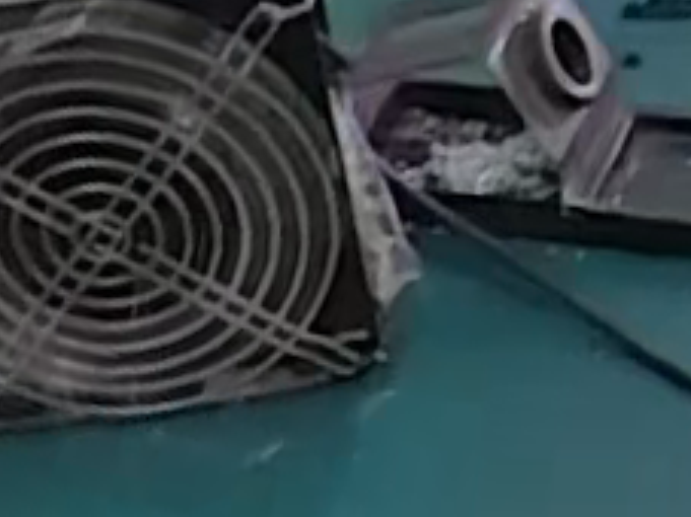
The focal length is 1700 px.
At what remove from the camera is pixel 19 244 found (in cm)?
52.2

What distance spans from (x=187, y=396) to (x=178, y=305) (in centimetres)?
4.1

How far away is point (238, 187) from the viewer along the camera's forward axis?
51.4 cm

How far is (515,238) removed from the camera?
1.980 ft

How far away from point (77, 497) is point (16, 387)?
0.142ft

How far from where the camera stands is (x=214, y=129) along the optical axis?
0.502 m

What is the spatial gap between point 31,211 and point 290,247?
3.05 inches

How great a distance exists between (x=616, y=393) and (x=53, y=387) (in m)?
0.181

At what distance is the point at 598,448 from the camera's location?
537 millimetres

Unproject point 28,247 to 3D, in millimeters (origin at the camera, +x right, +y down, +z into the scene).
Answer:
(-94, -3, 523)

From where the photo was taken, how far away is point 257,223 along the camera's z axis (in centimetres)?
52.2

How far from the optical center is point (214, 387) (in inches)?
22.06

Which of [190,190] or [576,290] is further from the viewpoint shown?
[576,290]

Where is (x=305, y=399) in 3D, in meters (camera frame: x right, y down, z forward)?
(-0.013, 0.046, 0.559)

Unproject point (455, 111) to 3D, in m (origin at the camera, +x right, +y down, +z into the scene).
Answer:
(0.043, -0.057, 0.668)

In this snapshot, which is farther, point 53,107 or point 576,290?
point 576,290

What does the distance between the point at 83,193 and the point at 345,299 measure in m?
0.089

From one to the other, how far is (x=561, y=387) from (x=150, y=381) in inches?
5.24

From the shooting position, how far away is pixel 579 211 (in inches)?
23.61

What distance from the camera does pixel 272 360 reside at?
0.553 metres
